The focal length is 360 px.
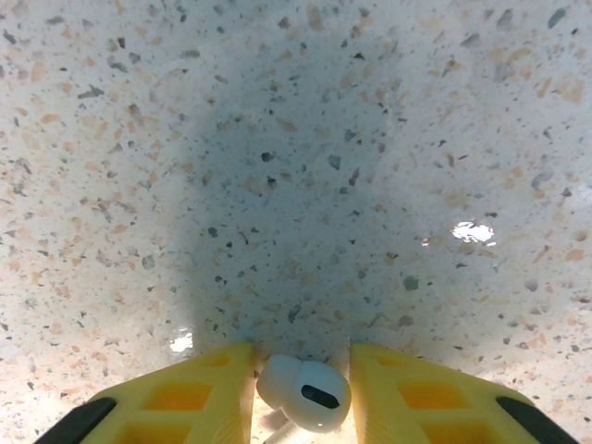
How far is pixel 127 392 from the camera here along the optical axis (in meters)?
0.065

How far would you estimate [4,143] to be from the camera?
0.077 meters

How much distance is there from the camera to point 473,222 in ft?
0.259

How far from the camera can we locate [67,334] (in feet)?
0.304

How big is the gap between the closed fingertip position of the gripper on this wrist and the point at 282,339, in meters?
0.008

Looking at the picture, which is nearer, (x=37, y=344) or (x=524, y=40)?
(x=524, y=40)

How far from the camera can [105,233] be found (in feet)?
0.273

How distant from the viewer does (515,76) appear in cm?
7.0

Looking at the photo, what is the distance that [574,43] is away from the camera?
0.221 feet

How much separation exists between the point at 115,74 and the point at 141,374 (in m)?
0.074

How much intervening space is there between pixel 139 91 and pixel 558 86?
8.3cm

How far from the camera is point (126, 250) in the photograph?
84 millimetres

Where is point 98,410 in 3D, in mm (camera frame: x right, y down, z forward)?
(-33, 31, 60)

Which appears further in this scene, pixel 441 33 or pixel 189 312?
pixel 189 312

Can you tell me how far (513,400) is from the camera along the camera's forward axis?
2.42 inches

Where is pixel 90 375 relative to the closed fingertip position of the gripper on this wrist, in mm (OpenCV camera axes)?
(-57, 6, 4)

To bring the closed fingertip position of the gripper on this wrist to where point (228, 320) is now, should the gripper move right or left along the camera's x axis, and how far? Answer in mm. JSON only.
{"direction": "left", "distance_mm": 18}

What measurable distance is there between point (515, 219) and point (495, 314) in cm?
2.4

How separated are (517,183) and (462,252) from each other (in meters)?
0.018

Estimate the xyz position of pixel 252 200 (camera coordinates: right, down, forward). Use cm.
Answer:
(-1.0, -0.6, 7.9)

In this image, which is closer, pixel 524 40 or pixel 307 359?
pixel 524 40

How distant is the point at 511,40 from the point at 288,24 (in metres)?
0.042

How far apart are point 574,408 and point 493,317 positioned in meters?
0.037

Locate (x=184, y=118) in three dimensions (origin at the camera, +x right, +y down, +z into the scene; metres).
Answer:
(-0.023, -0.022, 0.074)
